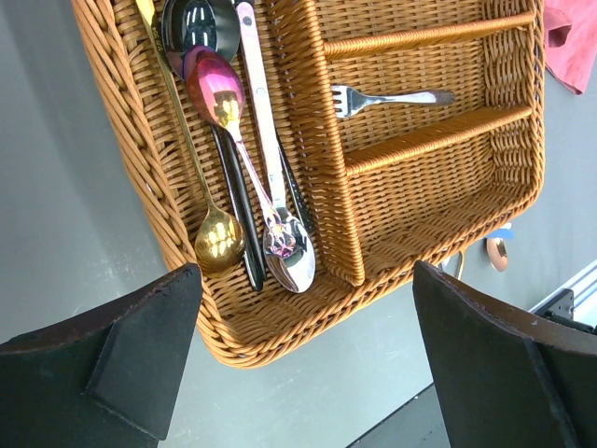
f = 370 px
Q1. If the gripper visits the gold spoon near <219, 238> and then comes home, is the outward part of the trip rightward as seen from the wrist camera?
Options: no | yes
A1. no

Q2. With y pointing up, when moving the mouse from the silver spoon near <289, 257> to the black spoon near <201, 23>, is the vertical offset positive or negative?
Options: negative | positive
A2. positive

